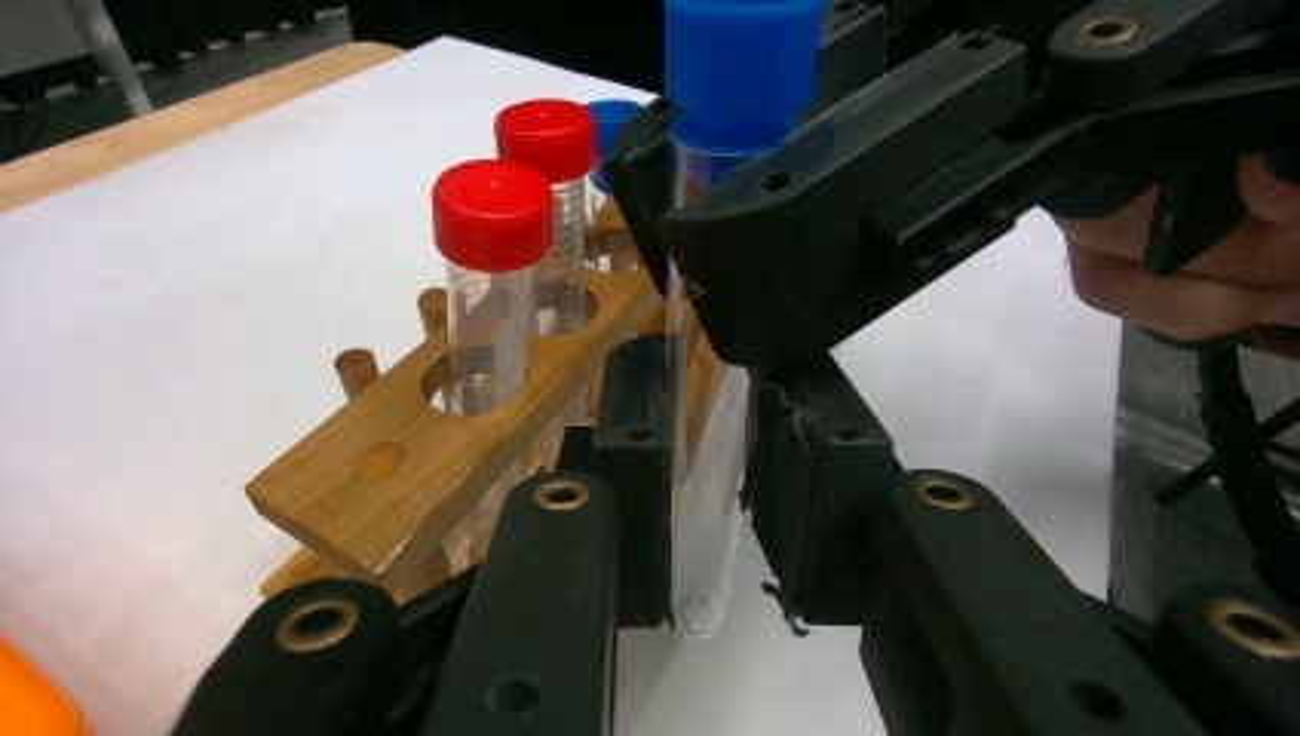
If this photo were mirrored left-to-right, would the blue cap at pixel (743, 41) then appear to the right of the red screw cap at pixel (489, 191)?
(A) yes
(B) no
Answer: B
A list of the two items meant to run from left to right was accidentally written right to left. Which item heads that mistaken list, the red screw cap at pixel (489, 191) or the blue cap at pixel (743, 41)?
(A) the red screw cap
(B) the blue cap
Answer: B
Dragging both straight at the camera, does the blue cap at pixel (743, 41) reach it before the red screw cap at pixel (489, 191)?
(A) no
(B) yes
Answer: B
If the blue cap at pixel (743, 41) were moved to exactly where the red screw cap at pixel (489, 191) is, would it look bigger in the photo?
(A) no
(B) yes
Answer: A
